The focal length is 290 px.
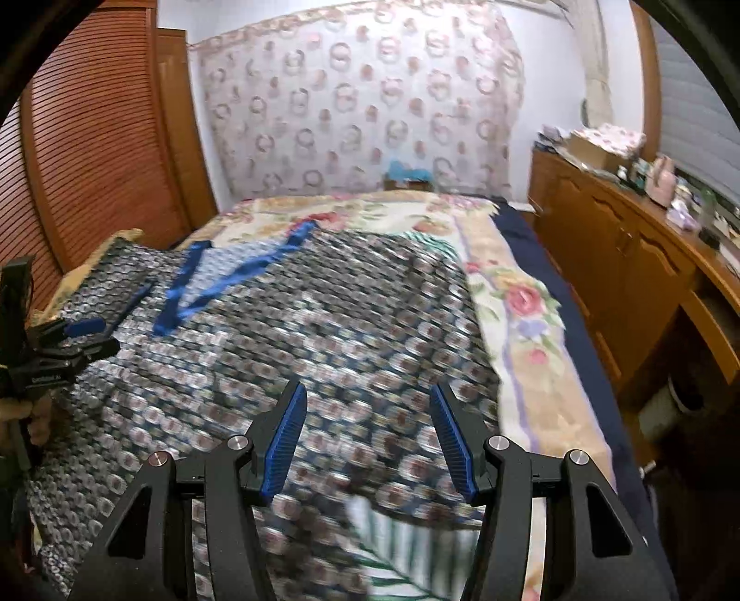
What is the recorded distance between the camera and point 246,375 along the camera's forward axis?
19.8 centimetres

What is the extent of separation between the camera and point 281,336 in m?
0.23

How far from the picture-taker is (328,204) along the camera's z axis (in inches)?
49.67

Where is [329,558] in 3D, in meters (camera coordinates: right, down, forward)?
(-0.017, 0.110, 0.098)

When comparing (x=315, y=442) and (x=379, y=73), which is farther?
(x=379, y=73)

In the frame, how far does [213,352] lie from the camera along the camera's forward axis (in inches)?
8.80

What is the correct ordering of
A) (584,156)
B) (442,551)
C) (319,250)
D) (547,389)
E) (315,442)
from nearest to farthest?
(442,551) < (315,442) < (319,250) < (547,389) < (584,156)

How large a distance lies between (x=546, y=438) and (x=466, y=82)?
1.93 m

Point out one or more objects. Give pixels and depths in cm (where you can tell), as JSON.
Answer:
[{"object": "wooden cabinet", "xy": [624, 258]}, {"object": "slatted wooden door", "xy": [93, 138]}, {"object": "floral bedspread", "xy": [522, 296], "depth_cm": 65.7}, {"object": "patterned cloth", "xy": [361, 101], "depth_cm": 151.3}]

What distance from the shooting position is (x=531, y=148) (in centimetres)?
149.3

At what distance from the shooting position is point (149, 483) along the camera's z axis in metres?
0.05

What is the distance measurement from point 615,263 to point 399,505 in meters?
1.29

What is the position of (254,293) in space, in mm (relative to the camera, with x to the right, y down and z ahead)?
(-117, -24, 284)

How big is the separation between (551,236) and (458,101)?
1.02 metres

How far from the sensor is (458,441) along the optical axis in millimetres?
79

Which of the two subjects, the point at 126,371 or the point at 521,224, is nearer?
the point at 126,371

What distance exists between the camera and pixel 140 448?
5.66 inches

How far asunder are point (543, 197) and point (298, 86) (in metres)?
1.76
